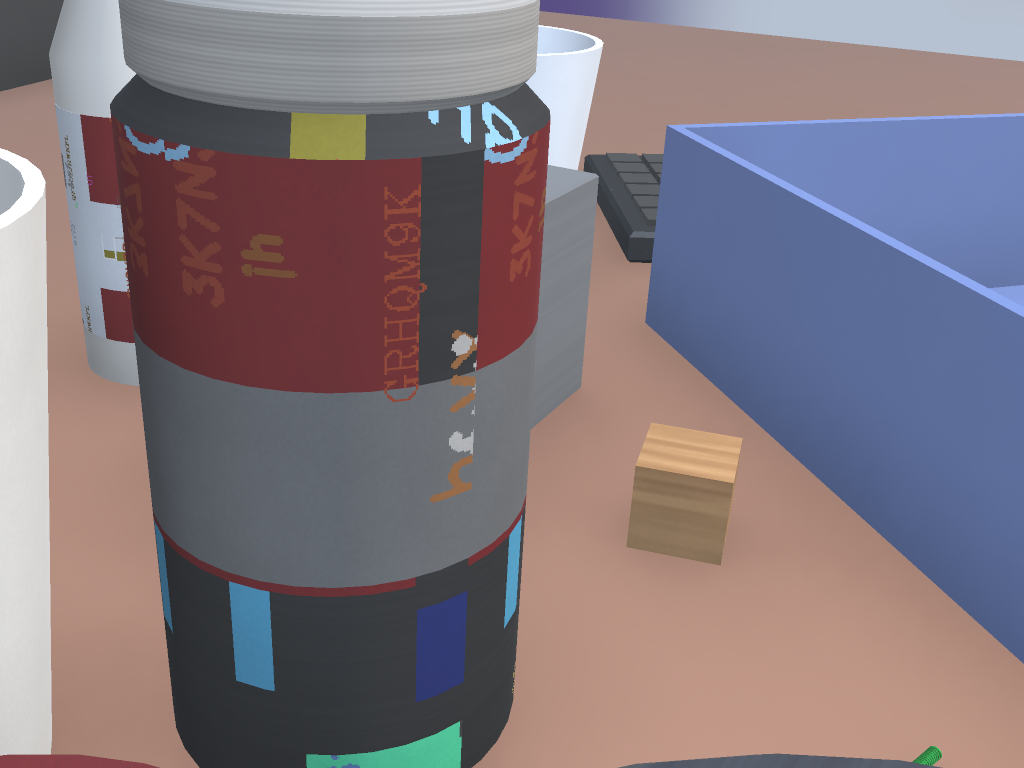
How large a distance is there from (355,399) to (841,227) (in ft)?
0.608

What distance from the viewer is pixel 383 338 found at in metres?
0.164

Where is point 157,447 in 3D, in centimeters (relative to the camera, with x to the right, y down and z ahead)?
(-5.8, 1.0, 18.5)

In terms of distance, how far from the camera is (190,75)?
0.152m

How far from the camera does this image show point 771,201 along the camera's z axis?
1.112 feet

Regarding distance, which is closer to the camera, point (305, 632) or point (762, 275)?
point (305, 632)

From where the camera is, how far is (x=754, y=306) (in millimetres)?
354

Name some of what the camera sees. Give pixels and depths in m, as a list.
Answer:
- block (683, 493): 0.283 m

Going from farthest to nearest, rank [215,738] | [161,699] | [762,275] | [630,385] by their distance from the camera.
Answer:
1. [630,385]
2. [762,275]
3. [161,699]
4. [215,738]

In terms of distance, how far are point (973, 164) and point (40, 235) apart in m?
0.375

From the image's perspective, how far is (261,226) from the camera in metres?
0.155

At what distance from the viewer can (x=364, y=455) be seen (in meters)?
0.171

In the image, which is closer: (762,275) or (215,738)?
(215,738)

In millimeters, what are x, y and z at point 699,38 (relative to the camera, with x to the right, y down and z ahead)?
(173, -319, 1048)

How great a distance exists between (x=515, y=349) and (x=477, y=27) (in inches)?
2.03

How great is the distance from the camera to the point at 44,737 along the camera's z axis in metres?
0.212

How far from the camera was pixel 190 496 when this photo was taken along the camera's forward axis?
0.181m

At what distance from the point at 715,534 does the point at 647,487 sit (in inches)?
0.82
